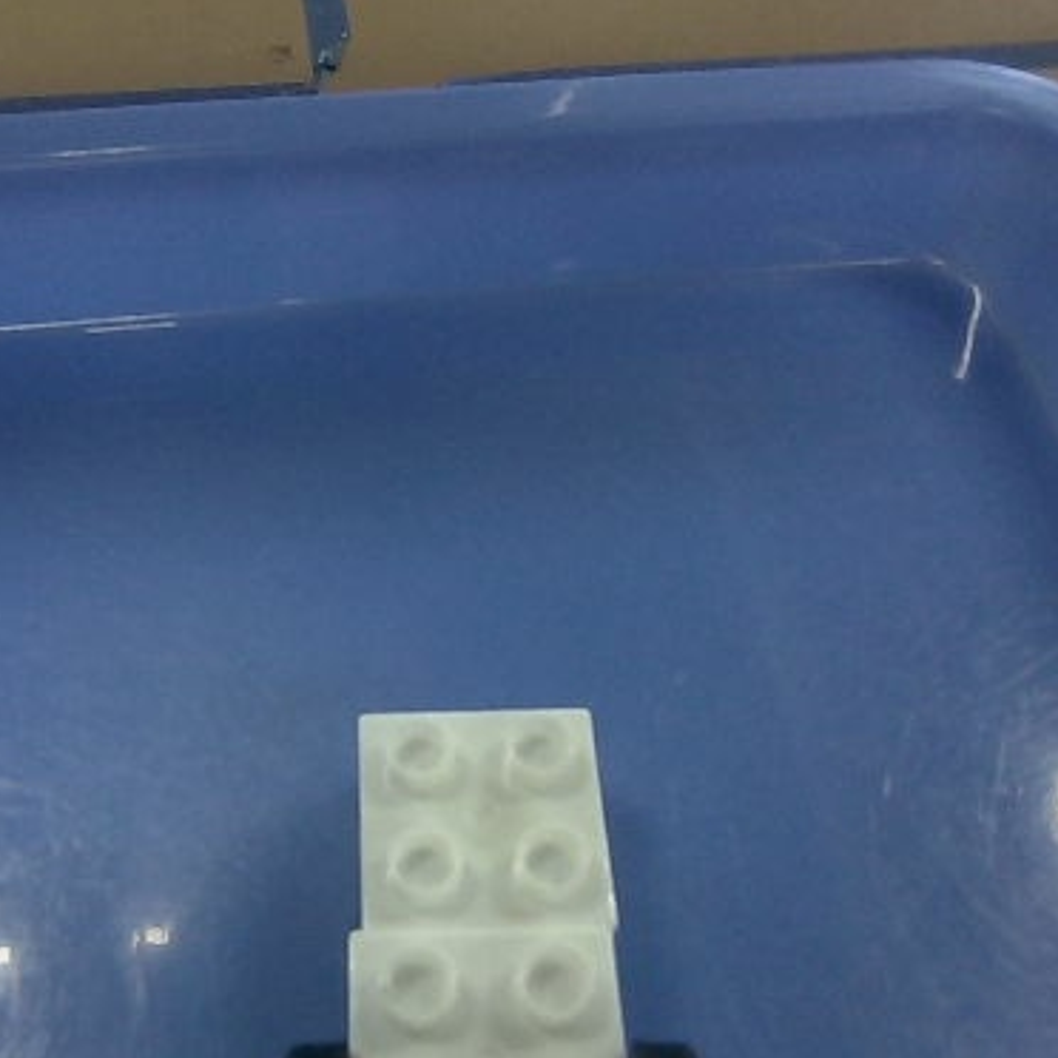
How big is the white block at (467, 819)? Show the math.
Actual span ≈ 3.1 cm
Edge pixels: (363, 822), (602, 817)
Span in pixels = √((602 − 363)² + (822 − 817)²) = 239 px
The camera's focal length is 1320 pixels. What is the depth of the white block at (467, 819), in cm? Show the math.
Depth = focal length × actual span / span in pixels = 1320 × 3.1 / 239 = 17.1 cm
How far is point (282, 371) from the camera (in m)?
0.245
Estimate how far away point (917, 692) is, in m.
0.209
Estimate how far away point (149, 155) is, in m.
0.232
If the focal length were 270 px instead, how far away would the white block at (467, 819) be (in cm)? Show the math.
Depth = focal length × actual span / span in pixels = 270 × 3.1 / 239 = 3.5 cm
